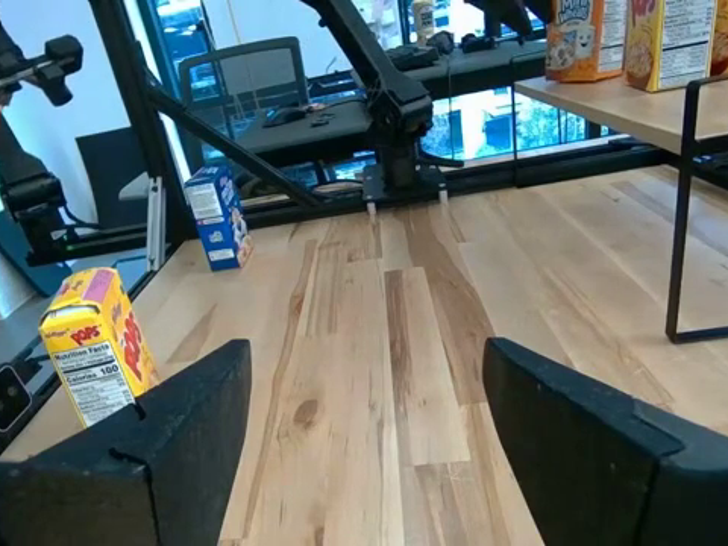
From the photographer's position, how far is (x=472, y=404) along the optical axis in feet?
1.143

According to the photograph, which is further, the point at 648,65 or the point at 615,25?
the point at 615,25

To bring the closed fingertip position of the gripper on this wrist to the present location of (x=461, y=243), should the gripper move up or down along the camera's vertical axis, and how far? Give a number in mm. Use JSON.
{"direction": "up", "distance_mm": 54}

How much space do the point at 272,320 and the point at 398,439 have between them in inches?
8.53

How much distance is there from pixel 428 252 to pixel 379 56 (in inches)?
12.04

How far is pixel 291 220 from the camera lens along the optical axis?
772 millimetres

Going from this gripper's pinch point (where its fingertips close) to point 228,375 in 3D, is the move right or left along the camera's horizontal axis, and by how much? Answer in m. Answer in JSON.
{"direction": "left", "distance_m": 0.027}

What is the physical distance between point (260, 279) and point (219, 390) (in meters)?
0.524

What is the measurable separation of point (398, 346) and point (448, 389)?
7.0cm

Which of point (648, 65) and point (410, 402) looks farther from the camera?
point (648, 65)

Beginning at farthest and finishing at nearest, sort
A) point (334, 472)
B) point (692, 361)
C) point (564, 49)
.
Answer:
point (564, 49) → point (692, 361) → point (334, 472)

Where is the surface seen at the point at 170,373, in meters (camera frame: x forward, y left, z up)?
(0.439, 0.178, -0.093)

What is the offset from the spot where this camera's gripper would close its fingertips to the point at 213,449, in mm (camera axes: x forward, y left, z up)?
(-30, 27, -11)

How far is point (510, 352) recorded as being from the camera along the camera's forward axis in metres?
0.097

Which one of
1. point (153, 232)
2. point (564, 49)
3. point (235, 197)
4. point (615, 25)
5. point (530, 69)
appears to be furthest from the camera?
point (530, 69)

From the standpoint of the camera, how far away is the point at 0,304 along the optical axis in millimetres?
2617

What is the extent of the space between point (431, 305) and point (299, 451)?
201 mm

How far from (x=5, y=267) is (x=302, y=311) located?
2.963 meters

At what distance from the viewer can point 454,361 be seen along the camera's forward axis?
0.393 meters

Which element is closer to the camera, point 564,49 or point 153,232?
point 564,49

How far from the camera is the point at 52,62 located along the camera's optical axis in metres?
0.508

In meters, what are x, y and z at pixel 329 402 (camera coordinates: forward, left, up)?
(0.372, 0.026, -0.098)

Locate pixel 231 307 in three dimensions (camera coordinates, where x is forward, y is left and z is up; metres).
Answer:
(0.540, 0.148, -0.038)

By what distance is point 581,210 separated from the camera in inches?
24.61

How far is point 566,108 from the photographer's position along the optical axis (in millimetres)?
508

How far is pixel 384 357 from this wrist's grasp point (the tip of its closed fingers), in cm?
30.9

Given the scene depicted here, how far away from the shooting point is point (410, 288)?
1.688 ft
